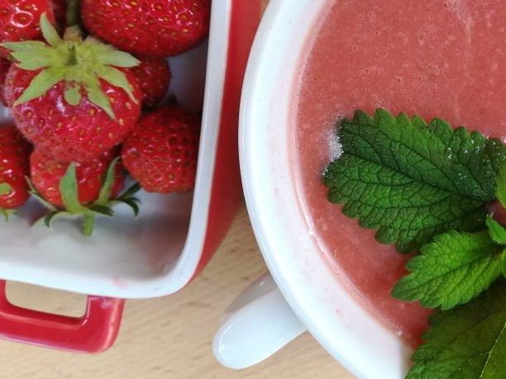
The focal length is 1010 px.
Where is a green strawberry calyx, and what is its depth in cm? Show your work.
Location: (91, 207)
Edge pixels: (43, 205), (139, 189)
Span in the image = √((139 − 43)² + (205 − 189)²) = 97 px
Actual span ≈ 2.2 cm
Distance from the camera = focal length × actual span / span in the image = 1010 × 2.2 / 97 = 22.9 cm
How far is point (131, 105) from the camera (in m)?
0.219
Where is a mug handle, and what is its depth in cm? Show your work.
Location: (255, 325)
Edge pixels: (222, 364), (282, 295)
Span in the image = √((282 − 222)² + (364 − 295)²) = 91 px
Actual span ≈ 1.8 cm
Distance from the camera = focal length × actual span / span in the image = 1010 × 1.8 / 91 = 20.0 cm
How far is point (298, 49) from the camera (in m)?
0.206
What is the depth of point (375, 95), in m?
0.204
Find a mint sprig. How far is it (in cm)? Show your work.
Location: (413, 177)
Edge pixels: (326, 170), (494, 183)
Span in the image = √((494 − 326)² + (183 − 170)²) = 169 px
Actual span ≈ 3.4 cm
Distance from the camera = focal length × actual span / span in the image = 1010 × 3.4 / 169 = 20.3 cm
